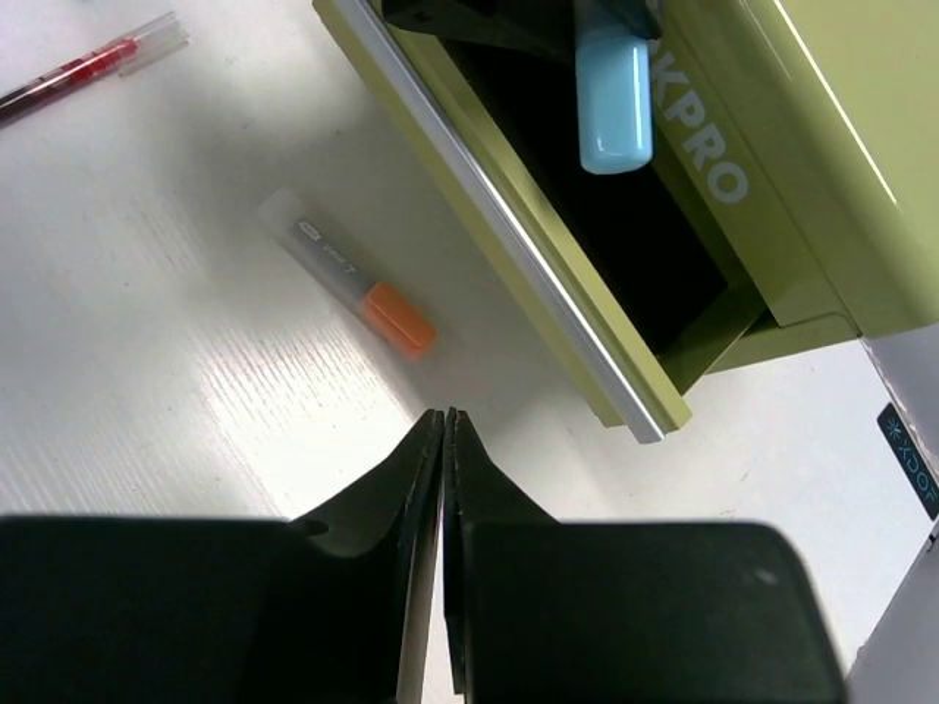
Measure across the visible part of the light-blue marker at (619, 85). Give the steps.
Actual span ≈ 2.3 cm
Opposite edges: (578, 88), (649, 84)
Span in the image = √((649 - 578)² + (88 - 84)²) = 71 px
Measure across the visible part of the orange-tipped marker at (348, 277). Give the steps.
Actual span ≈ 11.7 cm
Opposite edges: (267, 201), (426, 350)
Span in the image = √((426 - 267)² + (350 - 201)²) = 218 px
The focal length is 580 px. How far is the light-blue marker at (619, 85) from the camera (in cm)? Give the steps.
Distance from the camera = focal length × actual span / span in the image = 580 × 2.3 / 71 = 18.8 cm
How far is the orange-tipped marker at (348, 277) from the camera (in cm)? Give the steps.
Distance from the camera = focal length × actual span / span in the image = 580 × 11.7 / 218 = 31.1 cm
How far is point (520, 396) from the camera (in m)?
0.360
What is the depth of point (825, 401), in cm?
48.7
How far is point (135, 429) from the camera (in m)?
0.269
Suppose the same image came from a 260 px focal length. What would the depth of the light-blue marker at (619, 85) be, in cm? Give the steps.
Distance from the camera = focal length × actual span / span in the image = 260 × 2.3 / 71 = 8.4 cm
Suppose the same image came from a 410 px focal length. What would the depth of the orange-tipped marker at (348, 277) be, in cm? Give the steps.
Distance from the camera = focal length × actual span / span in the image = 410 × 11.7 / 218 = 22.0 cm
